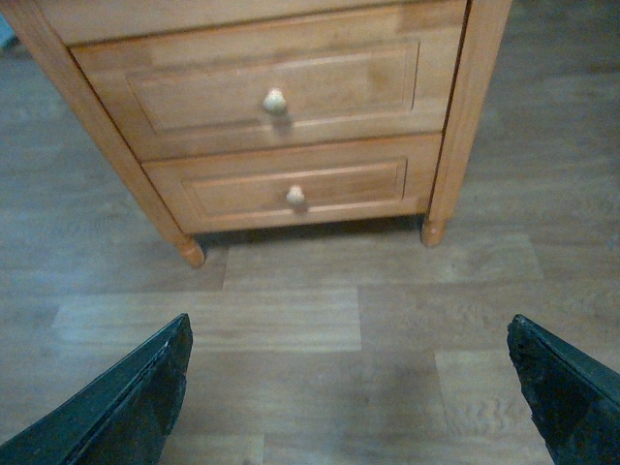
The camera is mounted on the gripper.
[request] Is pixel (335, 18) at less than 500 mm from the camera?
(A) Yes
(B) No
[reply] (A) Yes
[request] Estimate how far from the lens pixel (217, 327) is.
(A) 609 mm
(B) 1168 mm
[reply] (A) 609 mm
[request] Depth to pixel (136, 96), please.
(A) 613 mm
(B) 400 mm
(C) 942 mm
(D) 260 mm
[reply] (B) 400 mm
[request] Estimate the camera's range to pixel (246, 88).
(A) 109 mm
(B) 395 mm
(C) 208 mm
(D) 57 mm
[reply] (B) 395 mm
